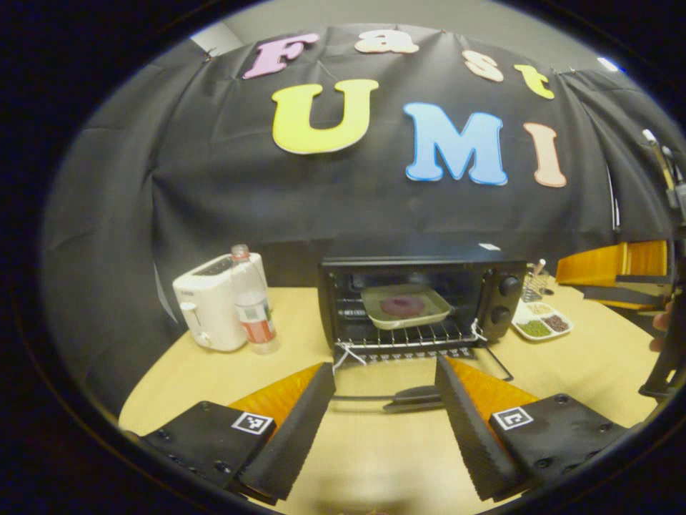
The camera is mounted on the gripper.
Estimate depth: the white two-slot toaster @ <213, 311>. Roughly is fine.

37 cm

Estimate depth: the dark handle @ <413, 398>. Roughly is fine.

25 cm

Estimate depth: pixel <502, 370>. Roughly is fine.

28 cm

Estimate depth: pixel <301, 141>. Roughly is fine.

61 cm

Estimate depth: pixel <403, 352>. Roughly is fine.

38 cm

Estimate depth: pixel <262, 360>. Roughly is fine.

39 cm

